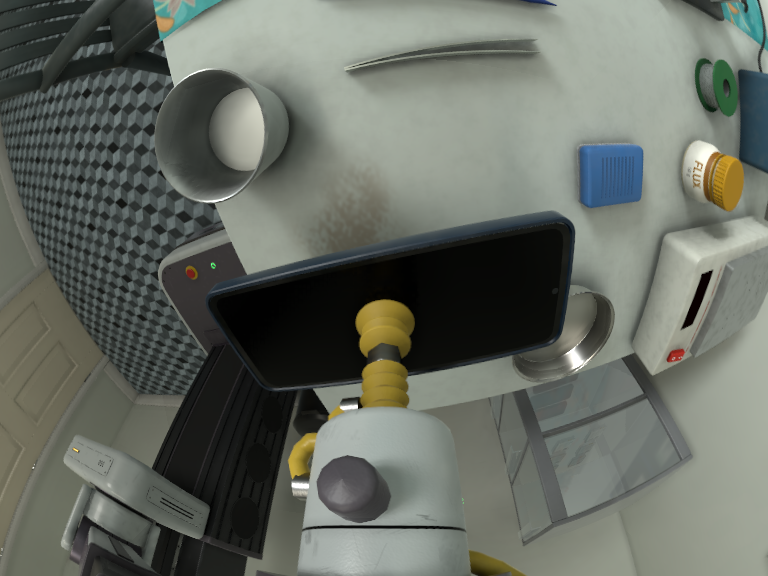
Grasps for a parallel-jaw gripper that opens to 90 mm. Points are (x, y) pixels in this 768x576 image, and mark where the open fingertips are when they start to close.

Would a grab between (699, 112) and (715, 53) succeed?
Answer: Yes

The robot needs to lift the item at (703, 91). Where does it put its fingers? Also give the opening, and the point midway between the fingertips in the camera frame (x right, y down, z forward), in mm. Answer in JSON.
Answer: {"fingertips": [[705, 47], [714, 123]], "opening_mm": 75, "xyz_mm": [298, -184, 93]}

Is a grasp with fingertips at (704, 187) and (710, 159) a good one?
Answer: No

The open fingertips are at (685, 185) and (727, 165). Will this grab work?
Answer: Yes

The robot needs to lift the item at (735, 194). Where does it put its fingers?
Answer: [[699, 212], [713, 134]]

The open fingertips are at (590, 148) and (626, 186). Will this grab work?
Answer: No

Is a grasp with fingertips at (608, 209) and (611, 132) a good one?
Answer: Yes

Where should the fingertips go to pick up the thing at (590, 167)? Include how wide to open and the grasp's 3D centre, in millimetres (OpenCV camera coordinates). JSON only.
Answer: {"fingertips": [[606, 128], [606, 213]], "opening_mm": 67, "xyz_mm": [166, -86, 161]}

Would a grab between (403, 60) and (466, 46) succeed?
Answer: No

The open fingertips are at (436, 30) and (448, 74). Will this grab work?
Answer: Yes

